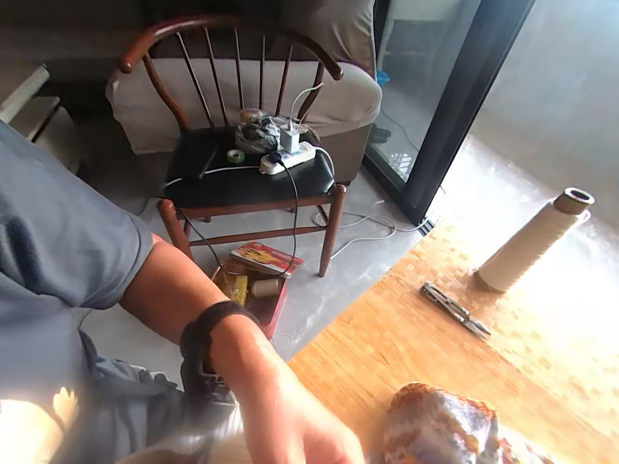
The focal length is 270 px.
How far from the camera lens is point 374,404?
304 mm

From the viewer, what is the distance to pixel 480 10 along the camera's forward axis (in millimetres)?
870

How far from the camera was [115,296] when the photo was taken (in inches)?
10.22

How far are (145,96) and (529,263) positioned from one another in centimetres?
104.2

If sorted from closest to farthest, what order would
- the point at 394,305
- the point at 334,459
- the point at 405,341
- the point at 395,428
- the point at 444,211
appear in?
the point at 334,459 < the point at 395,428 < the point at 405,341 < the point at 394,305 < the point at 444,211

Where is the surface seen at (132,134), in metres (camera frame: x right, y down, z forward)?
(-0.564, -0.312, 0.852)

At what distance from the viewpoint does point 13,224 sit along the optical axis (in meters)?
0.162

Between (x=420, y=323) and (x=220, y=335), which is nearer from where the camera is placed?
(x=220, y=335)

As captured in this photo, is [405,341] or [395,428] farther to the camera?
[405,341]

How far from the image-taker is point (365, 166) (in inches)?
60.96

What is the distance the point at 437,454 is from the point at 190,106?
1310 millimetres

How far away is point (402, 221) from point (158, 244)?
1167 mm

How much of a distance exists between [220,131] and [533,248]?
0.819 meters

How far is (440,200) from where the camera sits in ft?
5.666

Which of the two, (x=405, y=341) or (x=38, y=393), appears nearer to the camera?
(x=38, y=393)

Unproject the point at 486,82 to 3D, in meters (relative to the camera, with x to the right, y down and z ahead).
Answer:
(0.556, -0.469, 0.835)

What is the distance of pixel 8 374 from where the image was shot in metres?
0.169

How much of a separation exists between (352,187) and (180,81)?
0.881 m

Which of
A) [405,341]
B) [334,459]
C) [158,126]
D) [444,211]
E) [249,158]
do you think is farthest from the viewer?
[444,211]

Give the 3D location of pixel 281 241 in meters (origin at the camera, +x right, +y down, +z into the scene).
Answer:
(-0.110, 0.036, 1.047)

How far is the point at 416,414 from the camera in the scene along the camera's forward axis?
26.1 cm

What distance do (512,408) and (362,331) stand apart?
0.605 ft

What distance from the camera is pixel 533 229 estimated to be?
13.51 inches
